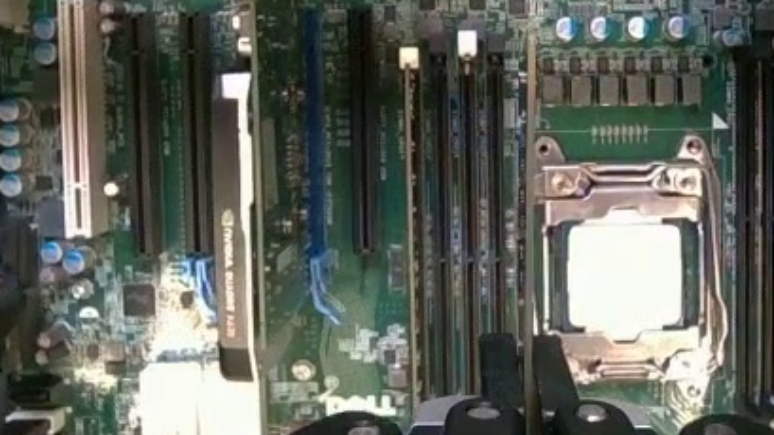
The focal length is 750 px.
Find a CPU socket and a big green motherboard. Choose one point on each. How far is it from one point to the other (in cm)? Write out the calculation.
CPU socket: pixel (631, 261), depth ≈ 27.6 cm
Big green motherboard: pixel (451, 205), depth ≈ 27.8 cm
Gap across the image ≈ 7.0 cm
Depth gap = 27.8 - 27.6 = 0.2 cm
Straight-line distance = sqrt(gap across the image^2 + depth gap^2) = sqrt(7.0^2 + 0.2^2) = 7.0 cm
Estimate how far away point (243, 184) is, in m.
0.210
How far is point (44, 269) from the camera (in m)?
0.267
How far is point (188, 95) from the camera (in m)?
0.270
